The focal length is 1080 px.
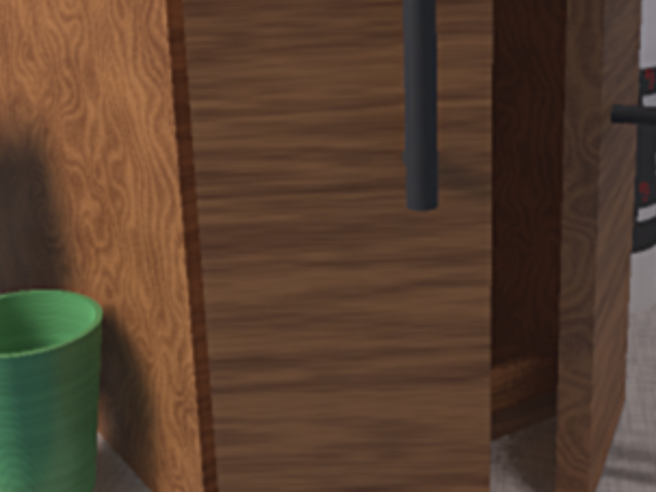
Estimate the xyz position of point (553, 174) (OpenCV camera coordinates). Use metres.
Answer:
(0.116, -0.037, 0.563)

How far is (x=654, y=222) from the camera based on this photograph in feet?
2.223

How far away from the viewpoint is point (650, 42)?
0.631 m

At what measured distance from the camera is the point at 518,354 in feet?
1.989

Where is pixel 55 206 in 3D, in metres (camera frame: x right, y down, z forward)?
(-0.141, -0.020, 0.551)

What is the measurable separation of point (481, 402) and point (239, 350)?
98 mm

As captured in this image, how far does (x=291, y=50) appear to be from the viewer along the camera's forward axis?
1.262 feet

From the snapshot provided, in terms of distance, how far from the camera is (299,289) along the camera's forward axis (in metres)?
0.416

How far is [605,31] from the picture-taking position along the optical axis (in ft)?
1.356

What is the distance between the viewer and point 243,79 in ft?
1.272

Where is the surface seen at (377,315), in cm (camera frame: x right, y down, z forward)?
(1.9, 2.6, 42.1)

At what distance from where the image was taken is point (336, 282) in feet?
1.364

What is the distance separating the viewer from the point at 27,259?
0.616 metres
